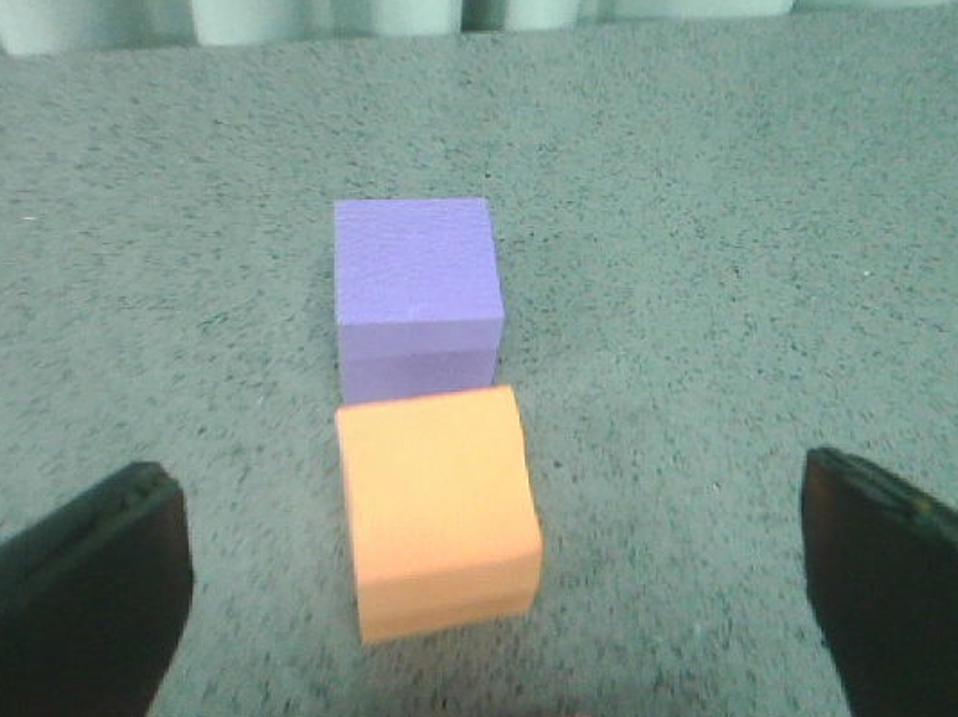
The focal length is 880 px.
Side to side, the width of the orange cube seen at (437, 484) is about 5.6 cm.
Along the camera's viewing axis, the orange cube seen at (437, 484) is 27.2 cm out.
